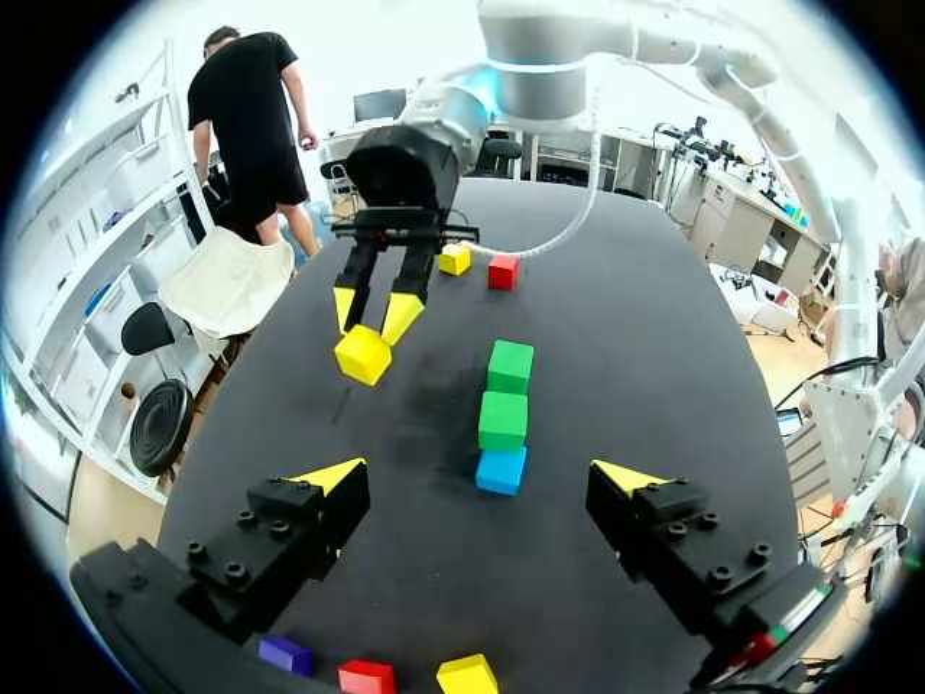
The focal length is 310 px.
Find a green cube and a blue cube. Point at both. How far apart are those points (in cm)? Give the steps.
Green cube: pixel (502, 420), depth ≈ 19.4 cm
Blue cube: pixel (499, 473), depth ≈ 19.7 cm
Difference across the image ≈ 3.9 cm
Depth difference = 19.7 - 19.4 = 0.3 cm
Total distance = √(difference across the image² + depth difference²) = √(3.9² + 0.3²) = 3.9 cm
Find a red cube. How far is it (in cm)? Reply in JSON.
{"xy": [506, 266], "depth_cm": 35.0}
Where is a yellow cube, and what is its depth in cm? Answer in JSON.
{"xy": [364, 354], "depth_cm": 21.1}
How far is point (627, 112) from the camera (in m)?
1.808
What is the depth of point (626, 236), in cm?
47.6
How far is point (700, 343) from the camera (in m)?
0.311
